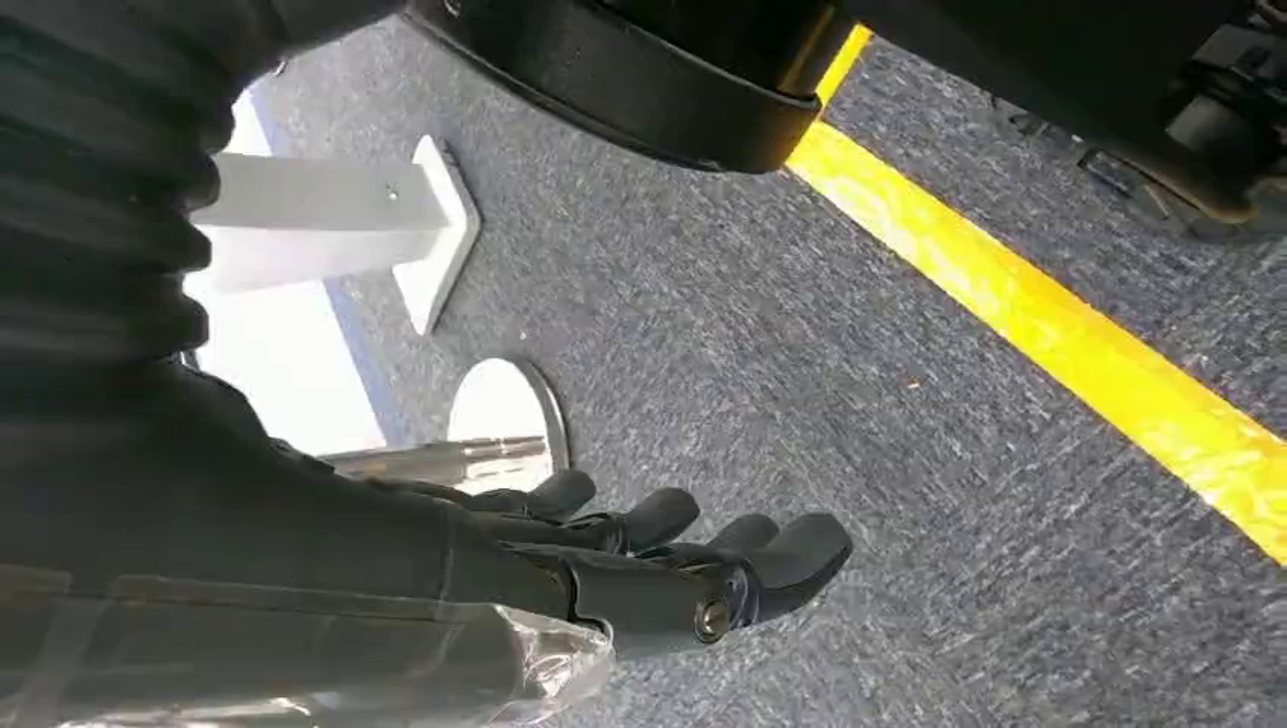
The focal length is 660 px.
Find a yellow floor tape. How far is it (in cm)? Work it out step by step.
Pixel: (1208, 443)
Edges: (1035, 362), (1083, 302)
Size in pixels = √((1083 − 1035)² + (362 − 302)²) = 77 px
Real size ≈ 5.5 cm
Depth = focal length × real size ÷ size in pixels = 660 × 5.5 ÷ 77 = 47.1 cm
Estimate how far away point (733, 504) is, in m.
0.74
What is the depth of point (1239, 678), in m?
0.44
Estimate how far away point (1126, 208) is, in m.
0.46
